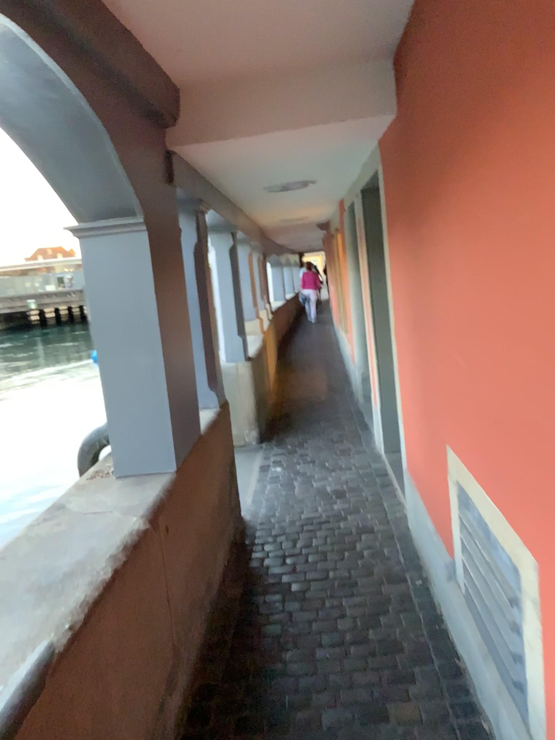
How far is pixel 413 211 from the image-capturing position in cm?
221

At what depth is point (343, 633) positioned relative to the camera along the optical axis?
96.0 inches

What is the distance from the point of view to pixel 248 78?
99.2 inches

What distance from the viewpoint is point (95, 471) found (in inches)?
96.3

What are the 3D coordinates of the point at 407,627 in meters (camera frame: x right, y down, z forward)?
(0.51, 1.04, 2.42)

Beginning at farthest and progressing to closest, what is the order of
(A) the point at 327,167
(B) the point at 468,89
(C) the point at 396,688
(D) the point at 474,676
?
(A) the point at 327,167 > (C) the point at 396,688 > (D) the point at 474,676 > (B) the point at 468,89

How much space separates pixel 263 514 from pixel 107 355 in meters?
1.81

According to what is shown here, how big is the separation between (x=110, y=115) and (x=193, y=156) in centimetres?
83

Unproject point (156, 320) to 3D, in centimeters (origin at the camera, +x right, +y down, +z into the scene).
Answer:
(-45, -16, 235)

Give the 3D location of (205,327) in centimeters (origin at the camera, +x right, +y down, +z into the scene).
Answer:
(-40, -20, 346)

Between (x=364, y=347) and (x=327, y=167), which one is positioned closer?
(x=327, y=167)

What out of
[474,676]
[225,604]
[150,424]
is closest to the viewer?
[474,676]

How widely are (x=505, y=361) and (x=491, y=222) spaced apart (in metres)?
0.31

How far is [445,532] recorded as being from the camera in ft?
8.02

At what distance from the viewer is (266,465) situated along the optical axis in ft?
15.5

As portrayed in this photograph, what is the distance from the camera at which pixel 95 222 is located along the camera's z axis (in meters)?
2.20

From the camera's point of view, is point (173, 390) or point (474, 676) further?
point (173, 390)

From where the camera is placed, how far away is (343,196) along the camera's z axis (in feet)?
15.9

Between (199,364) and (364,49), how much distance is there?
5.77 ft

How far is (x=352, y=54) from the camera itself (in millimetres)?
2404

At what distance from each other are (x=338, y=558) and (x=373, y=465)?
4.59 feet

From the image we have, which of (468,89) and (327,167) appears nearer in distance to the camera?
(468,89)

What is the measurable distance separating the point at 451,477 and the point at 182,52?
5.72 feet
